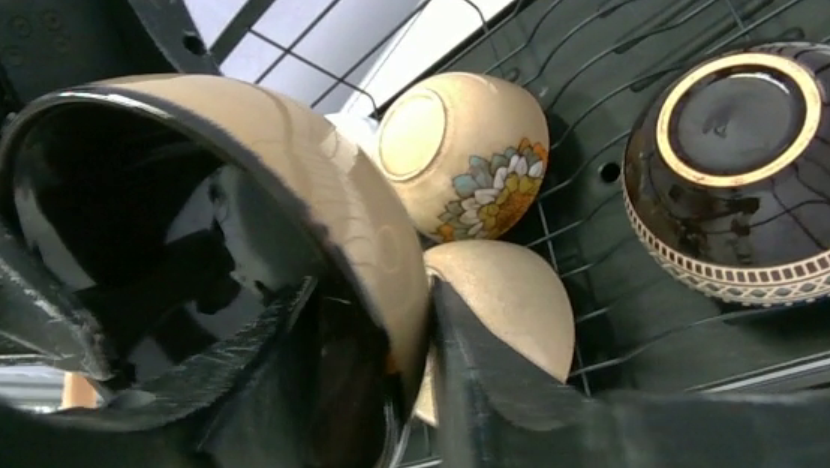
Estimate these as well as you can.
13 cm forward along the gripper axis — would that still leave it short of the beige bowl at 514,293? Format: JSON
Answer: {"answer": false}
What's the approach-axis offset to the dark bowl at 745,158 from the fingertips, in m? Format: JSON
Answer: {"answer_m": 0.071}
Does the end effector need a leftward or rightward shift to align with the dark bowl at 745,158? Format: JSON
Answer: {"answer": "right"}
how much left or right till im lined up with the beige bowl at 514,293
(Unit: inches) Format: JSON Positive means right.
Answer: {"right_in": 2.6}
